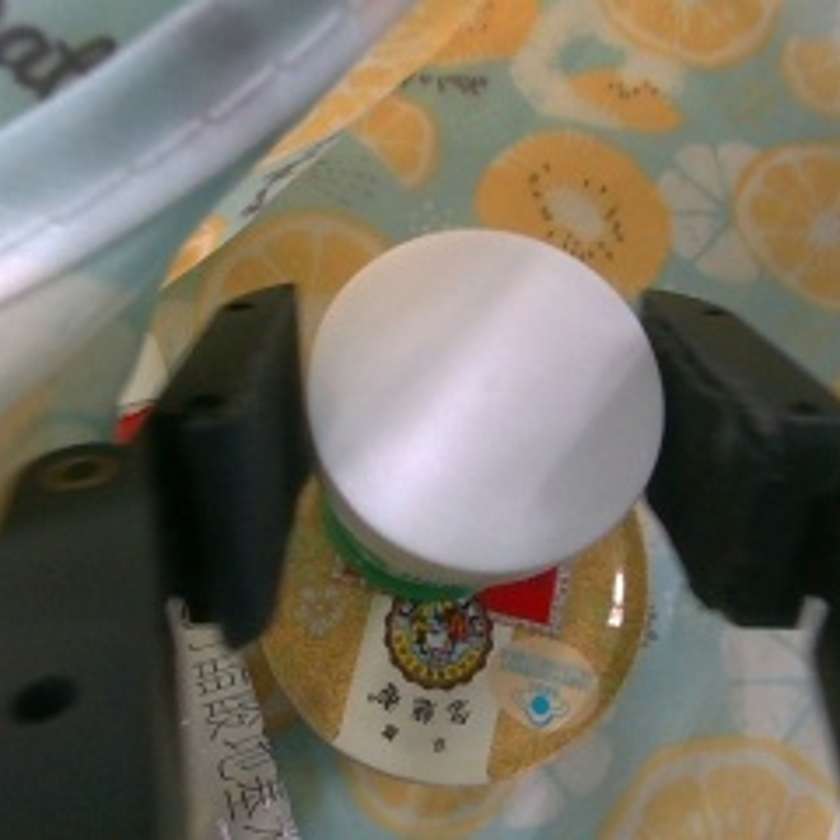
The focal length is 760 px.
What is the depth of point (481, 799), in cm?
14.1
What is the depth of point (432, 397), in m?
0.08
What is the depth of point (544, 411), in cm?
7.8
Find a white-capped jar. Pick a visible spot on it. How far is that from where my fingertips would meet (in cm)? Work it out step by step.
Where the fingertips would meet: pixel (449, 387), depth ≈ 10.8 cm
White-capped jar: pixel (481, 411), depth ≈ 7.7 cm
Forward = object depth - fingertip depth = 7.7 - 10.8 = -3.1 cm
Right of the fingertips ≈ 0.2 cm
Down from the fingertips ≈ 0.4 cm
Straight-line distance = √(forward² + right² + down²) = √((-3.1)² + 0.2² + 0.4²) = 3.1 cm
